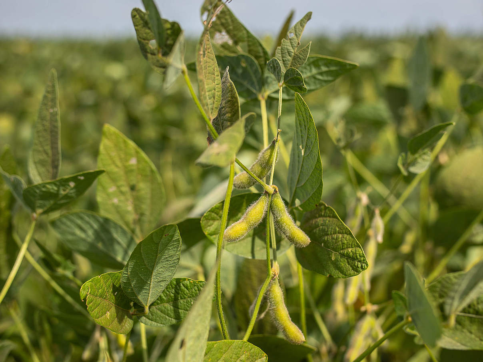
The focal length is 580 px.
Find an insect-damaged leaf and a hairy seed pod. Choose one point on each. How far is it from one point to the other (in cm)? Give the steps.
Insect-damaged leaf: at (304, 160), depth: about 37.2 cm
Hairy seed pod: at (282, 314), depth: about 35.6 cm
Offset across the image: about 9.7 cm
Depth offset = 37.2 - 35.6 = 1.6 cm
Straight-line distance = sqrt(offset across the image^2 + depth offset^2) = sqrt(9.7^2 + 1.6^2) = 9.8 cm
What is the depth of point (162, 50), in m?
0.388
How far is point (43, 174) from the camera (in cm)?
47.5
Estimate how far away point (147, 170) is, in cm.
47.2
